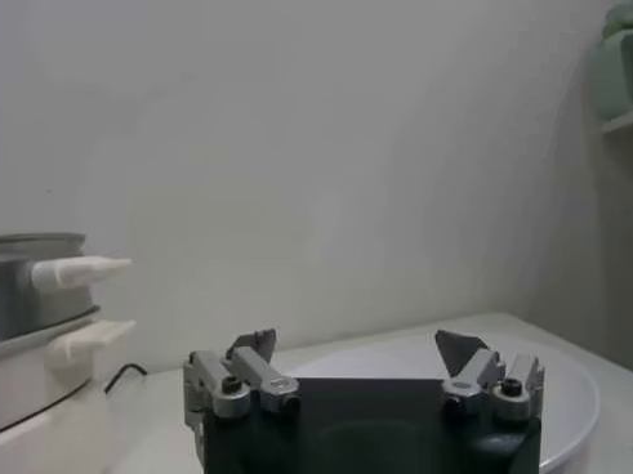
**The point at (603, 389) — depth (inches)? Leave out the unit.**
14.7

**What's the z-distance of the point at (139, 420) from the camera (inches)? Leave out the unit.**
20.4

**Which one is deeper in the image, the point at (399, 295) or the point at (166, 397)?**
point at (399, 295)

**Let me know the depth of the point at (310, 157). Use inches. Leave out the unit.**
27.3

